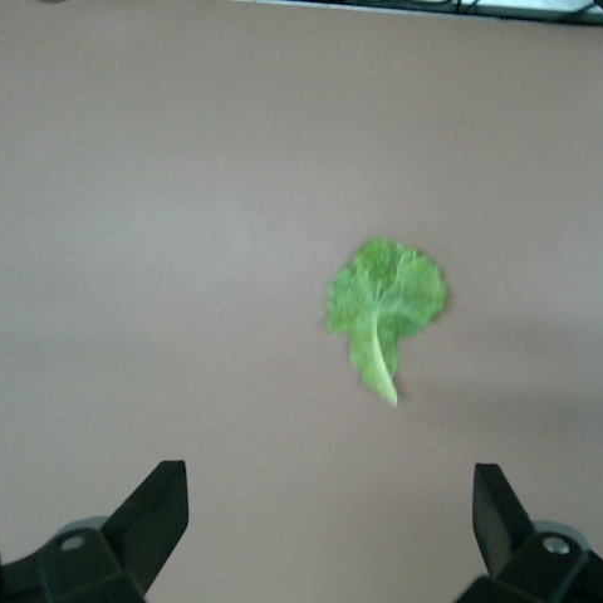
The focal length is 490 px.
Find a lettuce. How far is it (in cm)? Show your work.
Position in the image: (386, 295)
Endpoints: (352, 364), (409, 247)
Span in the image = sqrt((409 - 352)^2 + (364 - 247)^2) = 130 px
True span: about 14.1 cm
Depth = focal length * true span / span in the image = 490 * 14.1 / 130 = 53.1 cm
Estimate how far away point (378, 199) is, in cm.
52.9
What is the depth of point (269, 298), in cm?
54.3
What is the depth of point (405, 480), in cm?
54.0
